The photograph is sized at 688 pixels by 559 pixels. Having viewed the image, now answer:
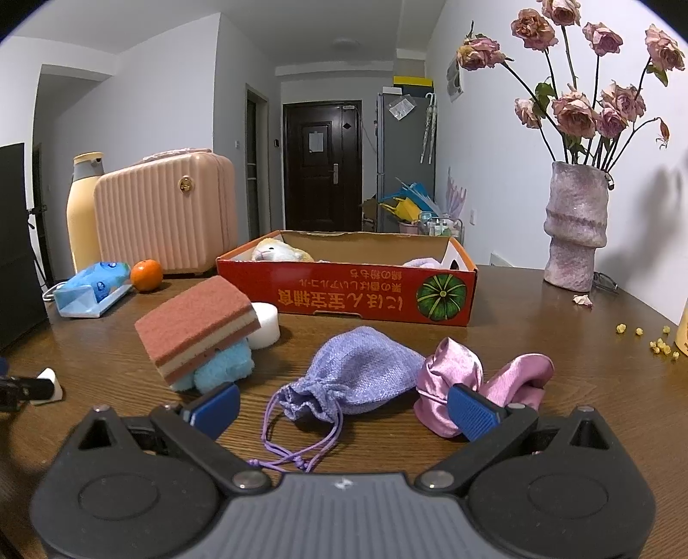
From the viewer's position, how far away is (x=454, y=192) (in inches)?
84.53

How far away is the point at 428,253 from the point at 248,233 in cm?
337.8

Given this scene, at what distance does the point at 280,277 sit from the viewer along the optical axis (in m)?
0.388

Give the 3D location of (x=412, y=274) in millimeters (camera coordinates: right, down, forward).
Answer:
(76, -41, 357)

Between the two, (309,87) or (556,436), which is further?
(309,87)

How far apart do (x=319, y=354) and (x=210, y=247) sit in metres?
0.403

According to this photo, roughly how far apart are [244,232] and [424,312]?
3385 millimetres

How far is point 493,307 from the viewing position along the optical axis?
430 millimetres

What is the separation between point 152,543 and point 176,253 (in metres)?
0.607

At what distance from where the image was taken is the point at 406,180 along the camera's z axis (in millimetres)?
2870

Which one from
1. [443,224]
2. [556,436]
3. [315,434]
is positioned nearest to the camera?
[556,436]

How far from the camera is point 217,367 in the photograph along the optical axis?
9.84 inches

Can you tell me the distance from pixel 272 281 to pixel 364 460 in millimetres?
261

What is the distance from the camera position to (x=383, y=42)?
285.9cm

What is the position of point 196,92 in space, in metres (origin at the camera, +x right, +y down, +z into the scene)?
(-1.340, -1.969, 2.159)

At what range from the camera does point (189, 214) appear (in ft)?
1.687

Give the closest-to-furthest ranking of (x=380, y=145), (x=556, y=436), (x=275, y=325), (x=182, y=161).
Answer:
(x=556, y=436), (x=275, y=325), (x=182, y=161), (x=380, y=145)

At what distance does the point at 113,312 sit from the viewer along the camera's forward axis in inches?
16.52

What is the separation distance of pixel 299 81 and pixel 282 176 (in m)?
1.566

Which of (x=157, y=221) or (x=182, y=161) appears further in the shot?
(x=157, y=221)

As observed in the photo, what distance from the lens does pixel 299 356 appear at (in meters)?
0.318

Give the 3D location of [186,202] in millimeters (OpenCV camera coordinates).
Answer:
(-287, -196, 505)

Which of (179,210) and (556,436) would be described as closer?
(556,436)
